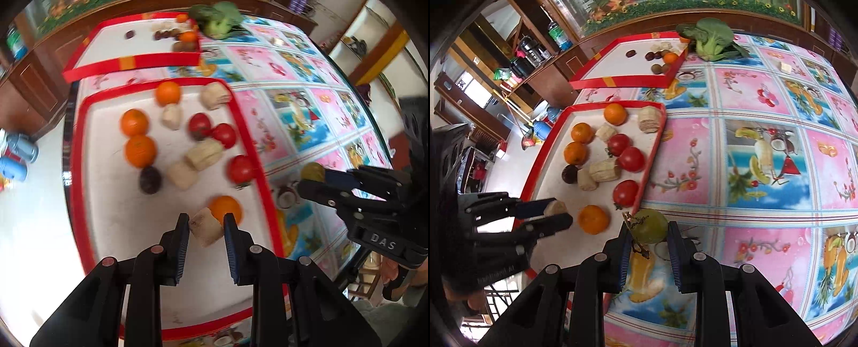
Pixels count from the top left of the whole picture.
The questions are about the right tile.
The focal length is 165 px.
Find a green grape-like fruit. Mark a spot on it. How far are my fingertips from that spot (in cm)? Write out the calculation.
Where the fingertips would meet: pixel (649, 229), depth ~ 12.9 cm
Green grape-like fruit: pixel (650, 225), depth ~ 10.3 cm
Forward = object depth - fingertip depth = 10.3 - 12.9 = -2.6 cm
Right of the fingertips ~ 0.0 cm
Down from the fingertips ~ -1.0 cm
Distance = sqrt(forward**2 + right**2 + down**2) = sqrt((-2.6)**2 + 0.0**2 + (-1.0)**2) = 2.8 cm
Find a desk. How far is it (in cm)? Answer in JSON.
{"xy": [764, 170], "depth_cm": 16.6}
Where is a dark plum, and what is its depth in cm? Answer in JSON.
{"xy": [570, 173], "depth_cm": 21.5}
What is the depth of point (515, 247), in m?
0.082
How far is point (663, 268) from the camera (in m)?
0.165
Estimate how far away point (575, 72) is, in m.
1.052
